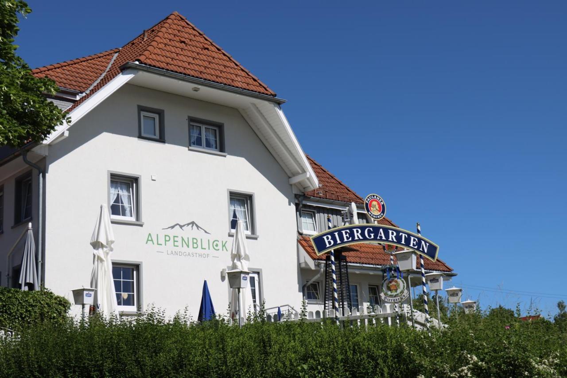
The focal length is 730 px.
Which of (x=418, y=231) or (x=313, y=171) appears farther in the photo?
(x=313, y=171)

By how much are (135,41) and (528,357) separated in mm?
19143

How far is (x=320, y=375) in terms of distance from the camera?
10383mm

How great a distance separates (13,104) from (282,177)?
441 inches

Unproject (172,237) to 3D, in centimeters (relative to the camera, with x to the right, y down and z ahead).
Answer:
(-319, 139, 2100)

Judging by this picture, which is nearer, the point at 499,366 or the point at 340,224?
the point at 499,366

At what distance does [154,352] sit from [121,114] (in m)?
10.8

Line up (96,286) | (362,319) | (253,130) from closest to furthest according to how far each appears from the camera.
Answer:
(362,319)
(96,286)
(253,130)

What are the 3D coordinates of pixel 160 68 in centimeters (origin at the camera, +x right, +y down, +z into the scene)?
(-346, -338, 2053)

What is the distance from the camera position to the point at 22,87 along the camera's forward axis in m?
15.5

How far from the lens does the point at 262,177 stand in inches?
942

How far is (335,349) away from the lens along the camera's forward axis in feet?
35.0

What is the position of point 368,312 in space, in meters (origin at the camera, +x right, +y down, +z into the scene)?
(1.67, 2.42, 14.33)

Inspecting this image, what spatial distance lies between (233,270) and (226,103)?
6.21 metres

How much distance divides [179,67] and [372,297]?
35.7ft

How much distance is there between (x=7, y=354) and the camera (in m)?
12.7

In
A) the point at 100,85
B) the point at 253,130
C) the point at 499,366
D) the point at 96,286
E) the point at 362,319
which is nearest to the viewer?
the point at 499,366

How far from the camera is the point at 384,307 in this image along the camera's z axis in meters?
15.2

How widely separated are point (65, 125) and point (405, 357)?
460 inches

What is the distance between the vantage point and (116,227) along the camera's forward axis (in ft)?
65.2

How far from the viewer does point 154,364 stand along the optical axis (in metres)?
11.3

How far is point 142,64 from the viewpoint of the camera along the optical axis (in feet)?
66.0

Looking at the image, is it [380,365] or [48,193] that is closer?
[380,365]
